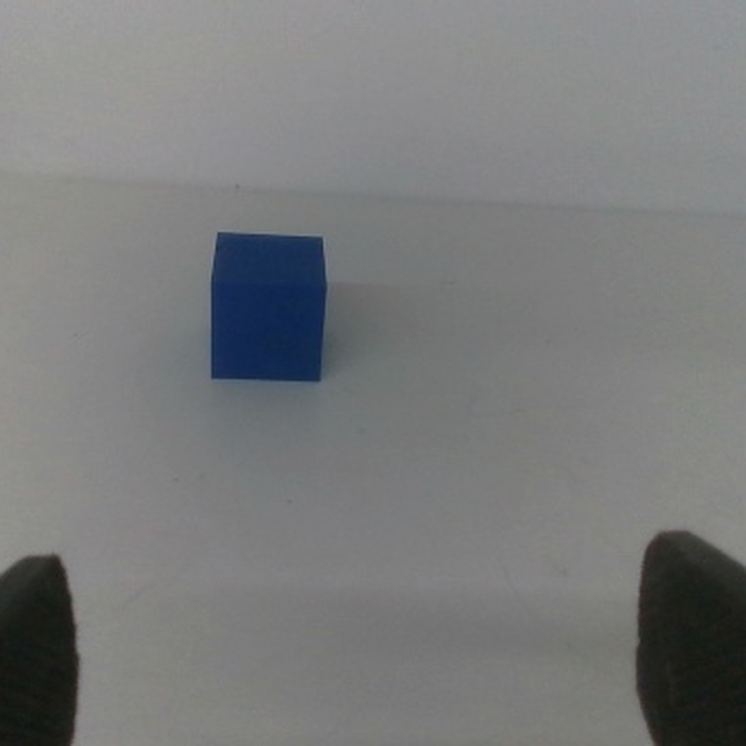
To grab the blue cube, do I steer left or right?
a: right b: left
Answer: b: left
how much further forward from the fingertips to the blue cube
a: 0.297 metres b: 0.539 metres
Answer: a: 0.297 metres
